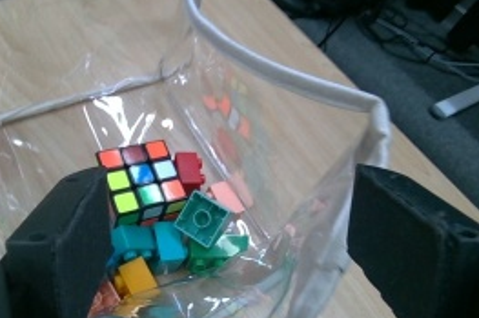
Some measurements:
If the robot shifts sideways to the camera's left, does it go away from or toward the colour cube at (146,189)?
toward
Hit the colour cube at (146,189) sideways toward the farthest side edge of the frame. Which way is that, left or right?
right
